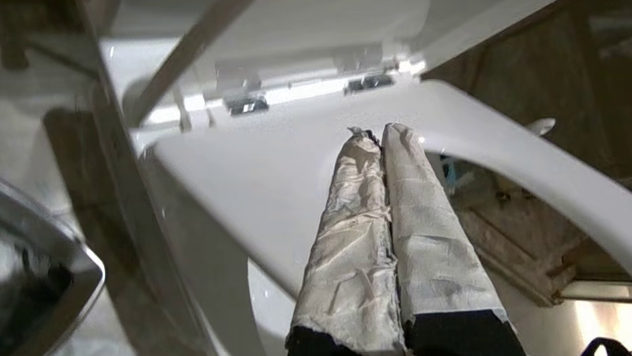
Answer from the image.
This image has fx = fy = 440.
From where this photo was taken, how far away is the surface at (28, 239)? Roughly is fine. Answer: 497 millimetres
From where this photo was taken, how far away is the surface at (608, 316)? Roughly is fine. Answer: 1347 millimetres
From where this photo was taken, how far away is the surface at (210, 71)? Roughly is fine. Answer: 415 millimetres
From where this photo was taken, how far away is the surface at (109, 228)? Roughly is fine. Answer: 789 millimetres
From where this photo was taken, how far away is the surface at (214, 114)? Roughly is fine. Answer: 436 millimetres
